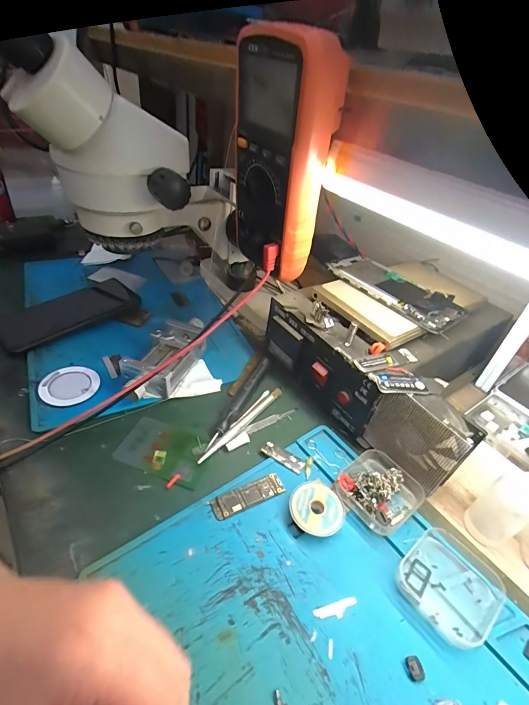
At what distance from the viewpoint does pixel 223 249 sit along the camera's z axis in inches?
18.17

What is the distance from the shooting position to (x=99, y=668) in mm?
146

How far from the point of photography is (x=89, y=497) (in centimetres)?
29.9

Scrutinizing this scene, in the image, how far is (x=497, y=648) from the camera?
24.7cm

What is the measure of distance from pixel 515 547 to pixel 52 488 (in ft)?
1.30

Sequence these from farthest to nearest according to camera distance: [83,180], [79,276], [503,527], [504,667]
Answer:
[79,276], [83,180], [503,527], [504,667]

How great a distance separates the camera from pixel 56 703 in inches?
5.57

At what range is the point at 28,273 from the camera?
0.56 m

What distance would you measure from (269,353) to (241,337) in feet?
0.18

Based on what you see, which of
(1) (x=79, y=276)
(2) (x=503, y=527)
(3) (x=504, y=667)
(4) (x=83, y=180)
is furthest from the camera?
(1) (x=79, y=276)

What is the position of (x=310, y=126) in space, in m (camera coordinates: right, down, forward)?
(0.032, -0.158, 0.250)

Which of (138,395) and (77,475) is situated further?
(138,395)

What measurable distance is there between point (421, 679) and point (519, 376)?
401 mm

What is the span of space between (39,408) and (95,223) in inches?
7.70

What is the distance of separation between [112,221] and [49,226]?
0.38 meters

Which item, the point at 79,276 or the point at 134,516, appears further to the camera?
the point at 79,276

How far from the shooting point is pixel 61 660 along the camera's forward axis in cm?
14.6

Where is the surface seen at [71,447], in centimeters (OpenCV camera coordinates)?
(-17.8, 8.8, 33.2)

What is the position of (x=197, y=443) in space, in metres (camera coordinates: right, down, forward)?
(-0.065, 0.089, 0.348)

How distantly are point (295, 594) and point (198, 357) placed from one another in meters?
0.27

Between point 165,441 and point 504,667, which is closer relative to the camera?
point 504,667

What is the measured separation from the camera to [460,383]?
18.29 inches

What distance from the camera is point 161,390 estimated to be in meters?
0.38
